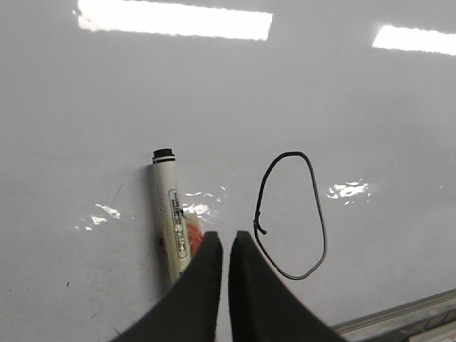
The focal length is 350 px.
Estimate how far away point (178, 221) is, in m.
0.23
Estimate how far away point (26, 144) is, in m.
0.22
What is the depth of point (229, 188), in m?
0.27
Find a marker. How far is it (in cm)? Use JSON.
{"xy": [173, 227], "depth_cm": 23.2}
